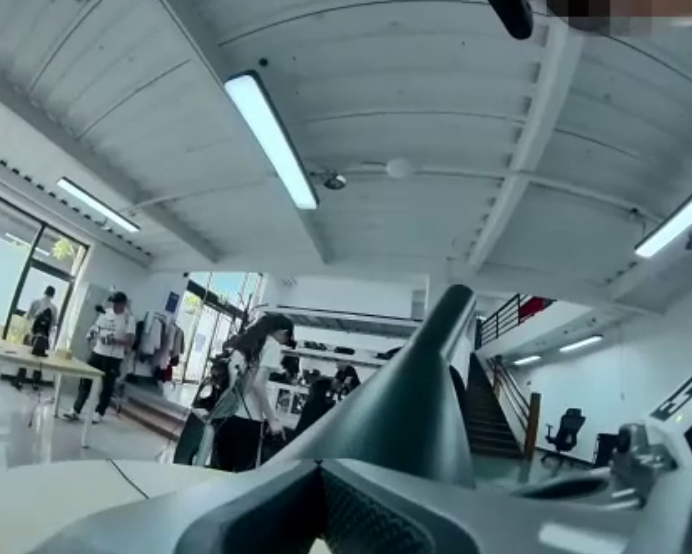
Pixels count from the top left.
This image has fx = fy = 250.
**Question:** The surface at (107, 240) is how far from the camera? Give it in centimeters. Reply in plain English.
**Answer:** The surface at (107, 240) appears at a camera distance of 257.8 cm.

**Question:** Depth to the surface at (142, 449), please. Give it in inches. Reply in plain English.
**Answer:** The depth of the surface at (142, 449) is 57.1 in.

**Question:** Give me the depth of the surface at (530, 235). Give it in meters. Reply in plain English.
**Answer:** The estimated depth of the surface at (530, 235) from the camera is 2.073 m.

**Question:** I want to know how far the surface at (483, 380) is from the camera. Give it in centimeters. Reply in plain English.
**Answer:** Seen from the camera, the surface at (483, 380) lies at a depth of 482.5 cm.

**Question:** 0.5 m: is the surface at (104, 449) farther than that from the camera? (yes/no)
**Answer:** Yes.

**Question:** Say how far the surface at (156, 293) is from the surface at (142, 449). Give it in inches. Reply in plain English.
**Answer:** A string stretched from the surface at (156, 293) to the surface at (142, 449) would measure 101.5 in.

